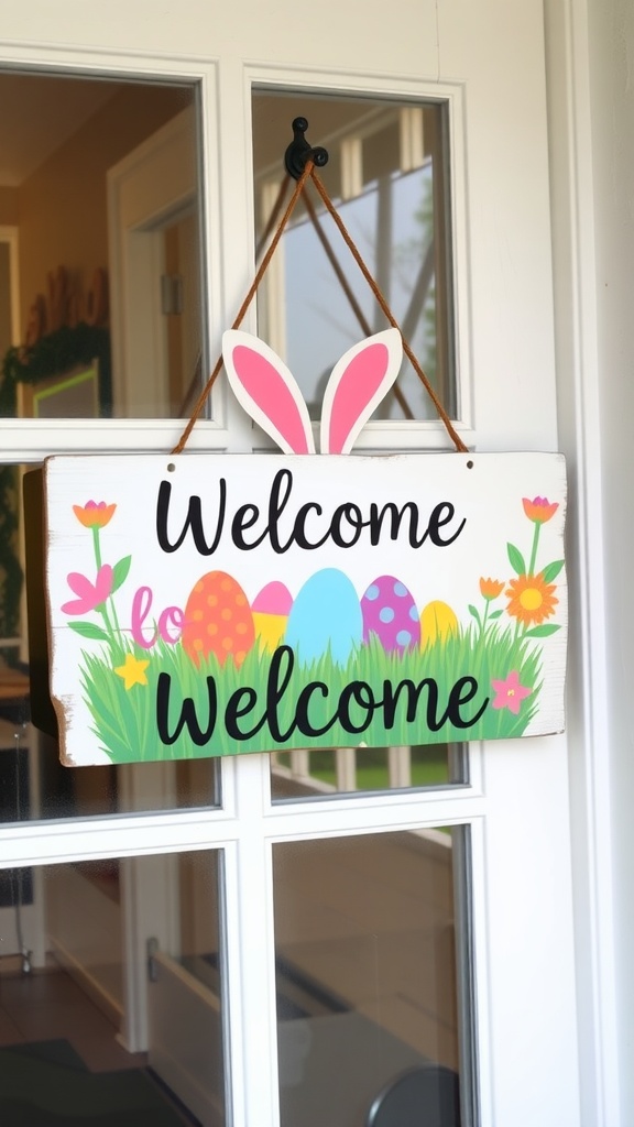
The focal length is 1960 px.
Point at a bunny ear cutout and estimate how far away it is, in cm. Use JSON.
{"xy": [358, 389], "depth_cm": 151.8}
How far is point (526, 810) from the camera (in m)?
1.59
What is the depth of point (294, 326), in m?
1.54
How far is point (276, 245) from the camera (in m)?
1.53
